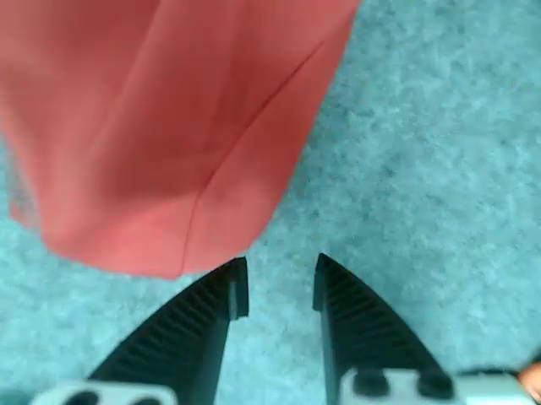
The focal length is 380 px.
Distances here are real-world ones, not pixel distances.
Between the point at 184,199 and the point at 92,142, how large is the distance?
0.041 meters

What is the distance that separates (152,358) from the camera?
0.284 feet

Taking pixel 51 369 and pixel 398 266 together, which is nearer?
pixel 398 266

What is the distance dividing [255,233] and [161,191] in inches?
1.80

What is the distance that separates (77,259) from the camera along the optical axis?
17.2cm

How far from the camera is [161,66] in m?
0.136

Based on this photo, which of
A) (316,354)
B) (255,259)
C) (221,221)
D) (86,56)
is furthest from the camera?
(316,354)

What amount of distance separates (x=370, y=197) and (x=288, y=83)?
64 millimetres

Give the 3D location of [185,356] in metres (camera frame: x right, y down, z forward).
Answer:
(-0.019, 0.035, 0.088)

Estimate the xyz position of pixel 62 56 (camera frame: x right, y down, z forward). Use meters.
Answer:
(-0.074, -0.053, 0.136)

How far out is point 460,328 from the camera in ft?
0.644

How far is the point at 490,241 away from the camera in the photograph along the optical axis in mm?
178

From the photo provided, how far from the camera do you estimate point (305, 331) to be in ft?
0.647

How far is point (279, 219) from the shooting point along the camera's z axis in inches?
6.79

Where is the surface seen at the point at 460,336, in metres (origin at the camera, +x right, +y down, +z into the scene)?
(0.099, 0.069, 0.198)

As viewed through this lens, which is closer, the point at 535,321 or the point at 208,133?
the point at 208,133

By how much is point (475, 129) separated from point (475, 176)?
21 millimetres

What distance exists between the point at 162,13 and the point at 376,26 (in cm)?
7.7

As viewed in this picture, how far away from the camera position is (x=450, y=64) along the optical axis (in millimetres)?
148

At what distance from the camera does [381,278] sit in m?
0.185

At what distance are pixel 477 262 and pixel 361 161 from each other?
0.255 ft

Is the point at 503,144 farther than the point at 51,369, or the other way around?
the point at 51,369

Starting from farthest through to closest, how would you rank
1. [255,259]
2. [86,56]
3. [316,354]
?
1. [316,354]
2. [255,259]
3. [86,56]
